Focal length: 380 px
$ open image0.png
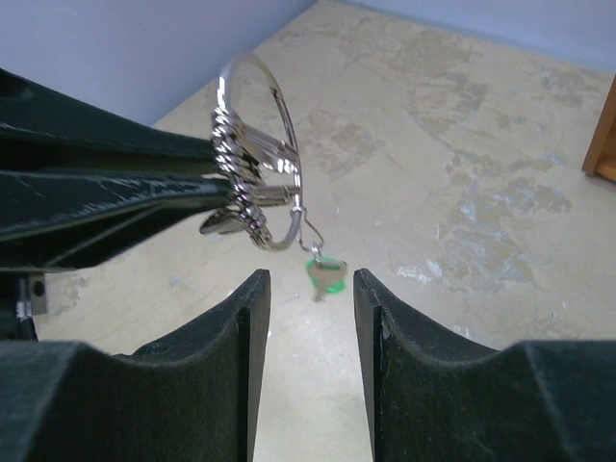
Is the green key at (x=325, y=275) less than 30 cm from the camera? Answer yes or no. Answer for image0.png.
no
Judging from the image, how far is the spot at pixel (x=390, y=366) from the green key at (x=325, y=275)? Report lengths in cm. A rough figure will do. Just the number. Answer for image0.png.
32
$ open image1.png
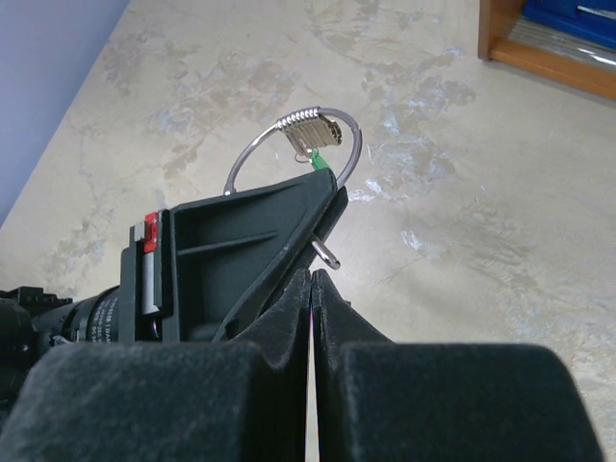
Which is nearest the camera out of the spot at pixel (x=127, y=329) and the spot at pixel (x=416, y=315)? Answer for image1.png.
spot at pixel (x=127, y=329)
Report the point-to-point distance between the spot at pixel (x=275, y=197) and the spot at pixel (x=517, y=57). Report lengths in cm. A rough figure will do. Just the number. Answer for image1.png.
32
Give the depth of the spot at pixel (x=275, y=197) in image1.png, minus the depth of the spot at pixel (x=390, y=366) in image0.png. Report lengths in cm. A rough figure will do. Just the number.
10
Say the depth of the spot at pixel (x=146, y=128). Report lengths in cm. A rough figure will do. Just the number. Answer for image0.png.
12
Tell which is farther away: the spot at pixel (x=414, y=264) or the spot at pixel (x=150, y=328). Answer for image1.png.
spot at pixel (x=414, y=264)
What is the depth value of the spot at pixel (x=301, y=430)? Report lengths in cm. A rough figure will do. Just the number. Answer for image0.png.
32
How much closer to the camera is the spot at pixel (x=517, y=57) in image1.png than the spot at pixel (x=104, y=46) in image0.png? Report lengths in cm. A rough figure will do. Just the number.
24
